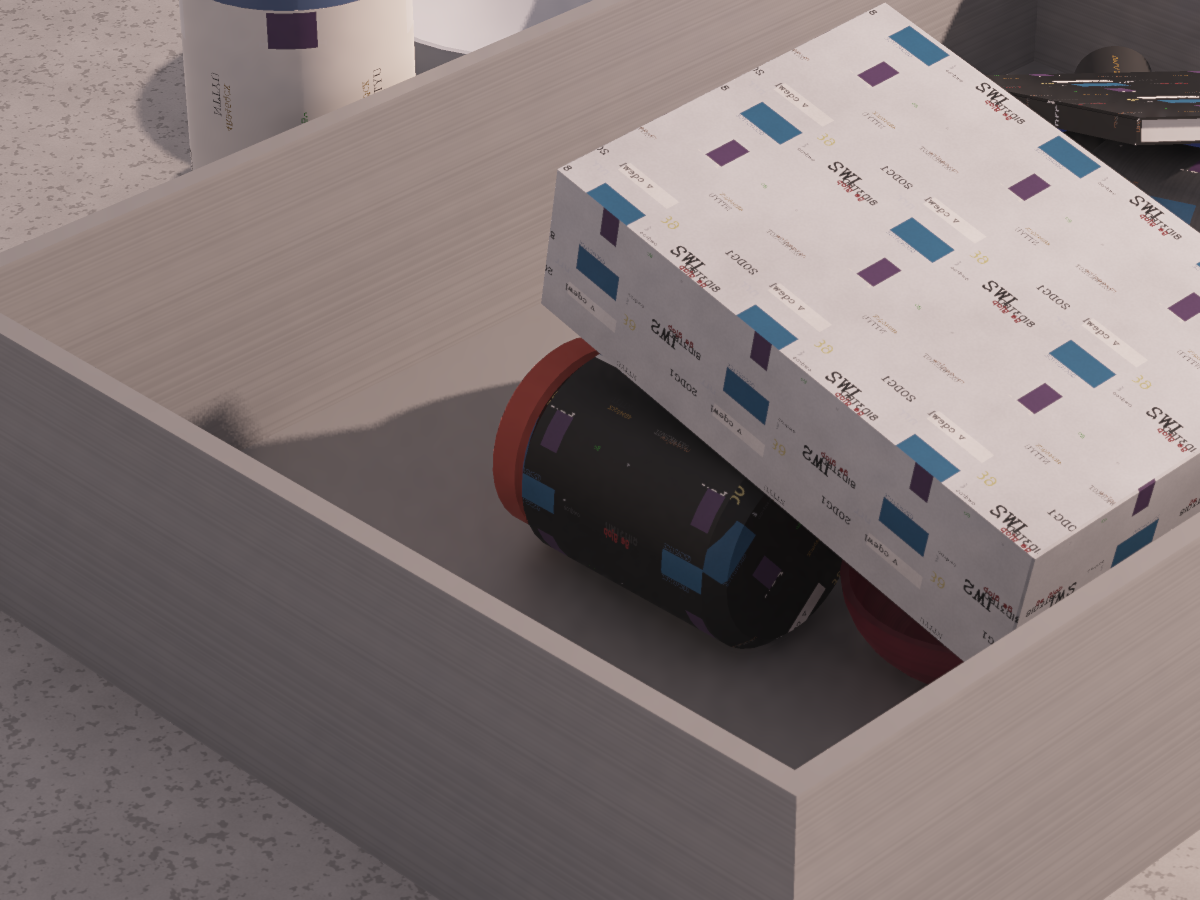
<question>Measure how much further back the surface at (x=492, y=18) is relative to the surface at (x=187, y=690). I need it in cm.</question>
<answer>Approx. 43.8 cm</answer>
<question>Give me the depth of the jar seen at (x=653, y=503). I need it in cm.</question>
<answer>Approx. 118.9 cm</answer>
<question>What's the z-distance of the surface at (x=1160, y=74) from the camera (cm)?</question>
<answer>Approx. 145.3 cm</answer>
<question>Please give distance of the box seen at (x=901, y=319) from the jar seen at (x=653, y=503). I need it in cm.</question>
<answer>Approx. 11.0 cm</answer>
